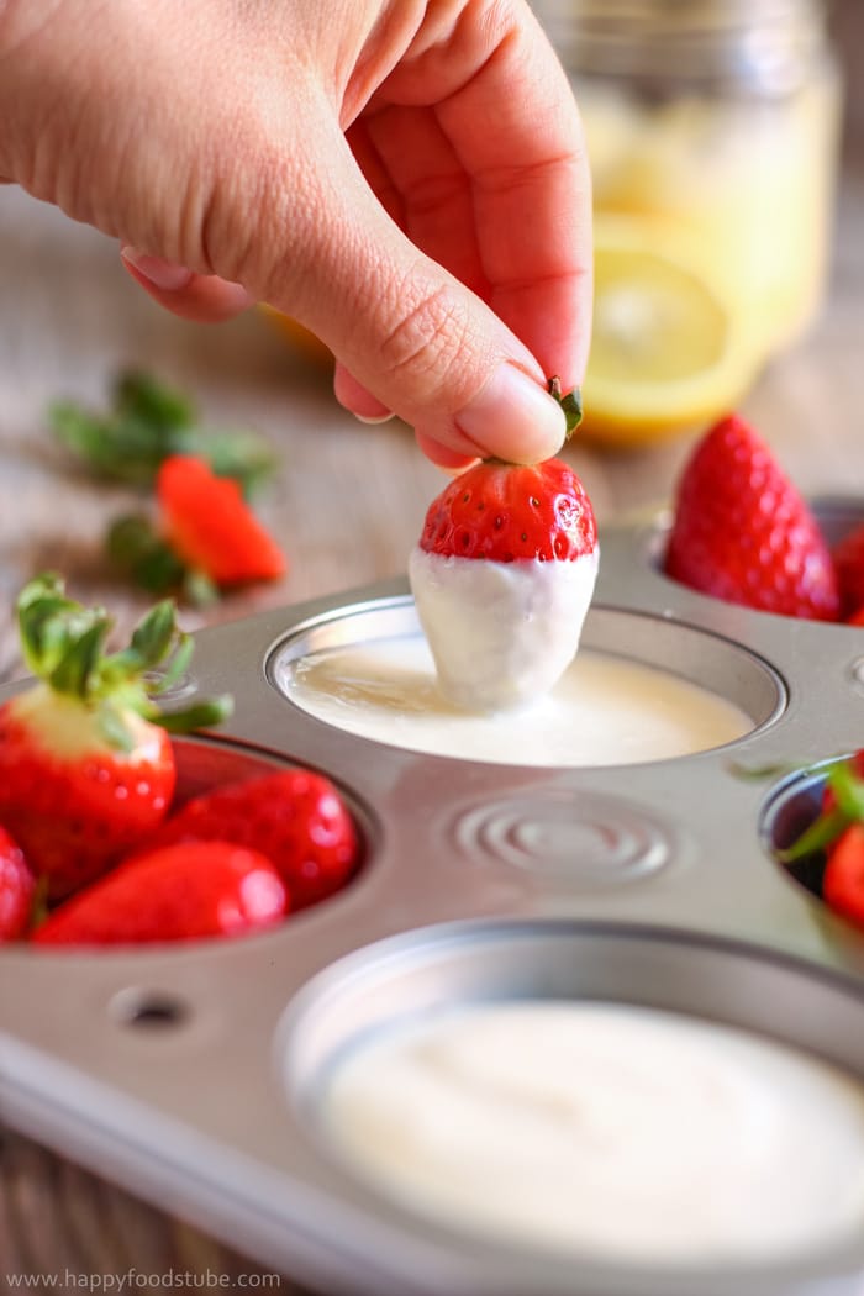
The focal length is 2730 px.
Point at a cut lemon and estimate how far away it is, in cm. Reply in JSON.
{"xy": [658, 336], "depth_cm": 62.5}
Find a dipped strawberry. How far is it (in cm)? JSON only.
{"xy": [504, 580], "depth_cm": 39.8}
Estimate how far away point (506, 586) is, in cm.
39.8
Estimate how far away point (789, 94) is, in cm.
64.7
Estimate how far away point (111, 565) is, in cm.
52.7
